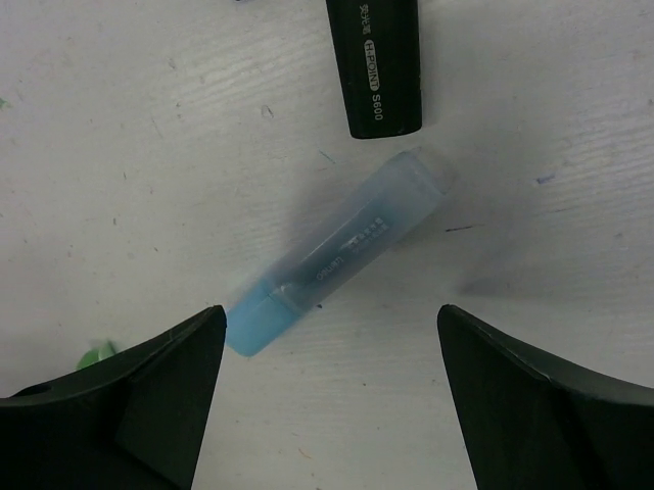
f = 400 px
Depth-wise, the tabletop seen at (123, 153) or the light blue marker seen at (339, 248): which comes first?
The light blue marker.
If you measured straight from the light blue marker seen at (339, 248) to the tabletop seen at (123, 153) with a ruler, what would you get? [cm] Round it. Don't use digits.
Eleven centimetres.
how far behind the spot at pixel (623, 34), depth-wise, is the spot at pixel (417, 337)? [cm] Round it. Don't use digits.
Seven centimetres.
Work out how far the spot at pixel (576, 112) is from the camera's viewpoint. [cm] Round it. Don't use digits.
Twelve centimetres.
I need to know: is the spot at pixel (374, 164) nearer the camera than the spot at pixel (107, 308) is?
Yes.
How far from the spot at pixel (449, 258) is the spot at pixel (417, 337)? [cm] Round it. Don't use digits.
Four centimetres.
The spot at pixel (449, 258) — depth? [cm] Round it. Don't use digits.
Fifteen centimetres.
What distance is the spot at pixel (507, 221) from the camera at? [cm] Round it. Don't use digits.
Fourteen centimetres.
